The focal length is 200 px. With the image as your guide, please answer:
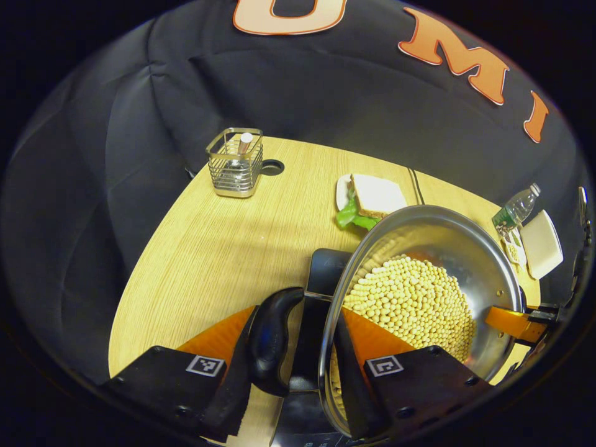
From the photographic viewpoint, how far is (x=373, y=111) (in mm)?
411

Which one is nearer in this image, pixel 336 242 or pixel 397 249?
pixel 397 249

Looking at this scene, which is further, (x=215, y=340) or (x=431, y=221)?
(x=431, y=221)

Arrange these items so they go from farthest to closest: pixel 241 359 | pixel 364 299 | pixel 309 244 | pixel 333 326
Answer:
1. pixel 309 244
2. pixel 364 299
3. pixel 333 326
4. pixel 241 359

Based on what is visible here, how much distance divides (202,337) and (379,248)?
16.9cm

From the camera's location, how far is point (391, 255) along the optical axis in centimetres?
19.4

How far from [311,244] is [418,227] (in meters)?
0.18

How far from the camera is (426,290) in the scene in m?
0.18

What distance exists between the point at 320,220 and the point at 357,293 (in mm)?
210

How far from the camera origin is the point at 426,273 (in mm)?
190

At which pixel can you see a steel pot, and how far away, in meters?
(443,245), 0.195 meters

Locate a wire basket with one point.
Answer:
(234,164)

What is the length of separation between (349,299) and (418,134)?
52.0 cm

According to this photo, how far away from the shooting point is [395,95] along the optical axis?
0.35m

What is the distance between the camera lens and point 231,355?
0.07 metres

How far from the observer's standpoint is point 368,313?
0.516 ft

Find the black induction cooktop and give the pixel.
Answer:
[325,270]

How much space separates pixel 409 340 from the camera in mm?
141

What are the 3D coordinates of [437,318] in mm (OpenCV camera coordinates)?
(157, 119, 155)

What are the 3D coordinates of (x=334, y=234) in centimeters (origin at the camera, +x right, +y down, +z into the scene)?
(6.3, 2.1, 34.1)
